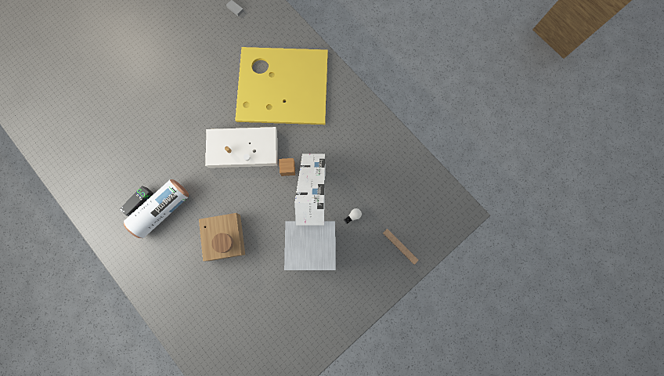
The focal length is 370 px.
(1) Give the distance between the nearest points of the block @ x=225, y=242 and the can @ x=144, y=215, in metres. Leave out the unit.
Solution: 0.06
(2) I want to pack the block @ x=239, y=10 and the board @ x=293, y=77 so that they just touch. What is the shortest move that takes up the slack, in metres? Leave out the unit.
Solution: 0.09
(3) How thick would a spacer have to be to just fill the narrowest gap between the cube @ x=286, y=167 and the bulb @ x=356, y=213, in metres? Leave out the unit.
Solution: 0.15
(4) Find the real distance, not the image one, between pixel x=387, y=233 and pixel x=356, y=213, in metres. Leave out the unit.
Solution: 0.08
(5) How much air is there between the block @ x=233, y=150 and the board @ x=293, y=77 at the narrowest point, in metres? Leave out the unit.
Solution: 0.02
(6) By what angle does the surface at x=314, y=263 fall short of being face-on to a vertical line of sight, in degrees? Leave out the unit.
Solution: 0
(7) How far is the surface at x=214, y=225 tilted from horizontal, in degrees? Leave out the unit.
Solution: 0
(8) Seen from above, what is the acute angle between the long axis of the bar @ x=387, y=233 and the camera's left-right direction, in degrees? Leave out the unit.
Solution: 46
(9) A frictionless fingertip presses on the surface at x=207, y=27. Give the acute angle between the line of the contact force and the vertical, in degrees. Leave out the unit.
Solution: 0
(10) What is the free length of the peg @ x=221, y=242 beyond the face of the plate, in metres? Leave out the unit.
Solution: 0.02
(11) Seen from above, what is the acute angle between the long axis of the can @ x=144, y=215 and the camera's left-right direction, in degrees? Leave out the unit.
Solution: 45
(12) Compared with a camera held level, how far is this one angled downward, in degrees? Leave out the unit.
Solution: 79
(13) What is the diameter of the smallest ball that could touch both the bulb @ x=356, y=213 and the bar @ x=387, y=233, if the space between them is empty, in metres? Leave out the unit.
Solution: 0.06
